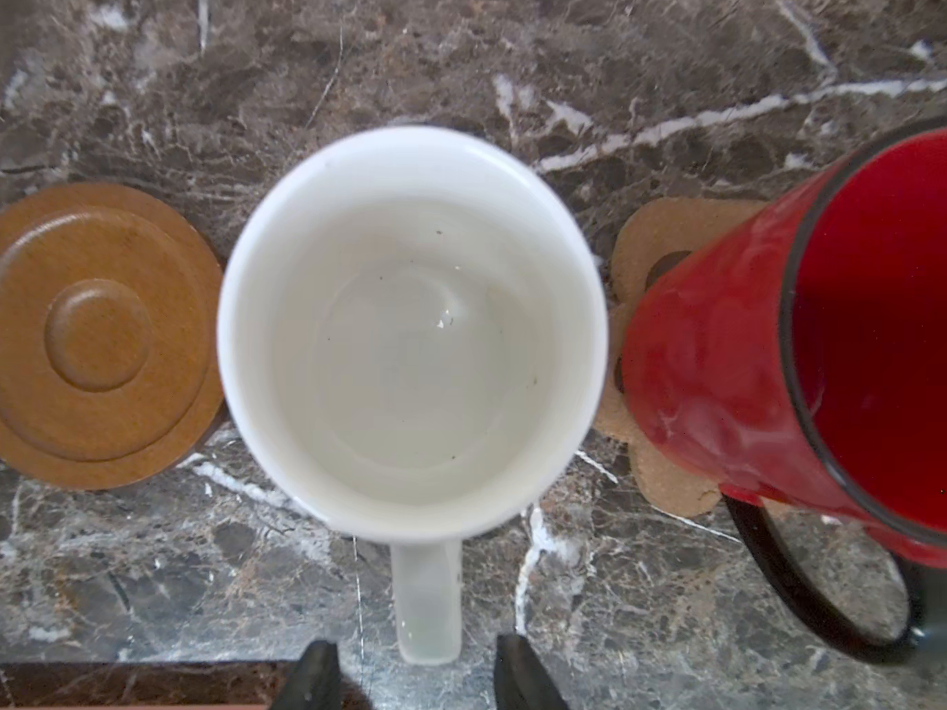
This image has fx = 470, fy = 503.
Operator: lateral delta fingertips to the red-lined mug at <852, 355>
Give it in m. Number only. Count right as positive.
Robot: +0.157
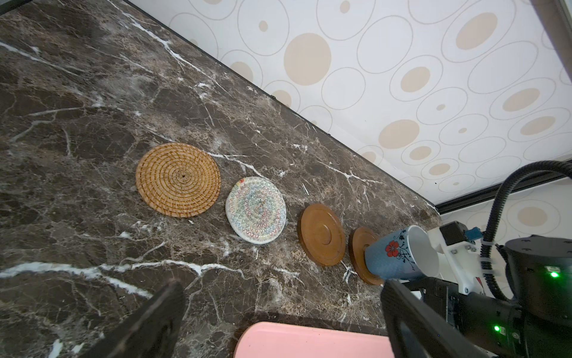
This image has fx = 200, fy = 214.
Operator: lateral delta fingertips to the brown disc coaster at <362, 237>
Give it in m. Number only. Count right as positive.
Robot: +0.175
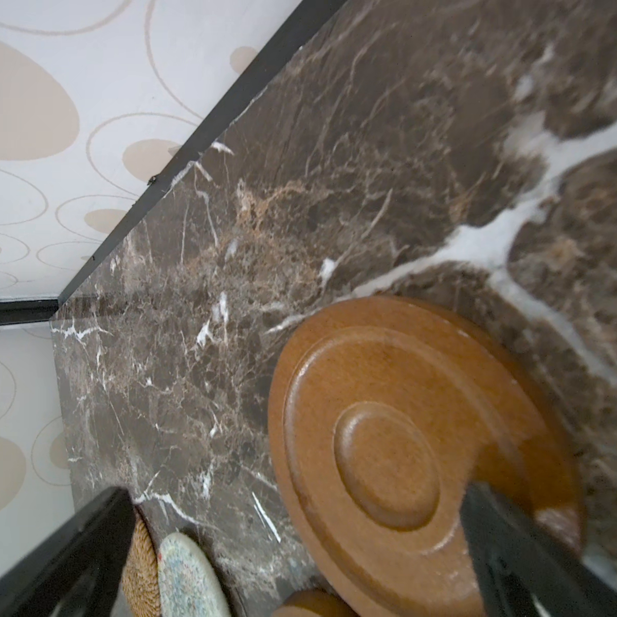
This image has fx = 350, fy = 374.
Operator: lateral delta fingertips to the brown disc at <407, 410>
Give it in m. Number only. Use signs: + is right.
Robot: +0.036
